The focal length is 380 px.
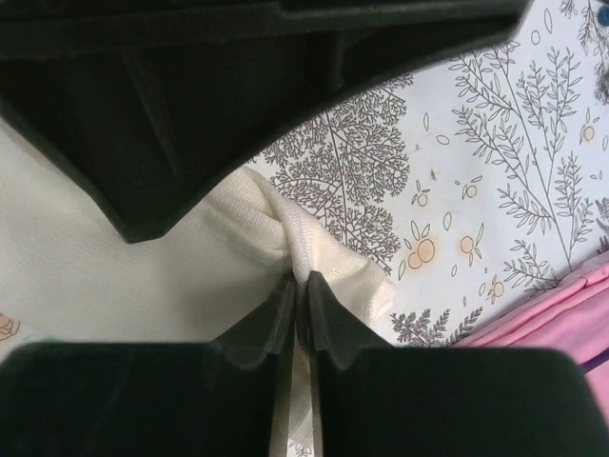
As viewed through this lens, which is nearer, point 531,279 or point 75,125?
point 75,125

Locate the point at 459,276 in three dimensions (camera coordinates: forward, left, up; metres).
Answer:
(0.188, -0.078, -0.022)

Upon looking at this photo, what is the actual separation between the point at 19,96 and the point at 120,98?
0.018 metres

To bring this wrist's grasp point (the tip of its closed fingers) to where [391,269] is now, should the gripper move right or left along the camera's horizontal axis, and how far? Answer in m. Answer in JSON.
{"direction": "right", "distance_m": 0.042}

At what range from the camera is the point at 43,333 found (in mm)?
130

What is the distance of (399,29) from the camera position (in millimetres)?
75

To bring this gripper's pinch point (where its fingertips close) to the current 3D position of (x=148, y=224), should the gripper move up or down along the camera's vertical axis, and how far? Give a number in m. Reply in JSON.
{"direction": "up", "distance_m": 0.022}

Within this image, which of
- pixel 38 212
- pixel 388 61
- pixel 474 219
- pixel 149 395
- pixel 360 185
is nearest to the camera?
pixel 149 395

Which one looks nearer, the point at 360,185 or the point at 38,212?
the point at 38,212

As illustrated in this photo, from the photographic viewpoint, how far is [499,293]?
0.647 ft

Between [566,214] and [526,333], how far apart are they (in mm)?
72

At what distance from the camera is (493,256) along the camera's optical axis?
7.59 inches

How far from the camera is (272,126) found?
90mm

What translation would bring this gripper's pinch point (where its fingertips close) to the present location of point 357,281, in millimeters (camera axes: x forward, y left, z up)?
(9, -24, -1)

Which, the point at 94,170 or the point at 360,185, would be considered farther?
the point at 360,185

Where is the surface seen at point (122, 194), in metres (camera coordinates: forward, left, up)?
(0.102, 0.050, 0.010)

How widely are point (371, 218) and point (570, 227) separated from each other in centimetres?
12.5

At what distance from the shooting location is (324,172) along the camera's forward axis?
15.8 cm

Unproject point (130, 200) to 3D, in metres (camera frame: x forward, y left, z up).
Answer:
(0.105, 0.049, 0.009)

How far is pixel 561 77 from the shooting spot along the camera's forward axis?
191mm

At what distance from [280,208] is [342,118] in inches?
1.94

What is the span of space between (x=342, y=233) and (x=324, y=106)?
87 millimetres

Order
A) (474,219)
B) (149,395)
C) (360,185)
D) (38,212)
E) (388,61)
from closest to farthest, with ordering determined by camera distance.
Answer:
(149,395) → (388,61) → (38,212) → (360,185) → (474,219)

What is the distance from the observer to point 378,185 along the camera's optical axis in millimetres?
167

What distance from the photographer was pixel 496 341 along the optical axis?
18.5cm

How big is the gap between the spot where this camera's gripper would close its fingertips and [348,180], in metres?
0.048

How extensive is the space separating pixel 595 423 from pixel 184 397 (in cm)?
3.5
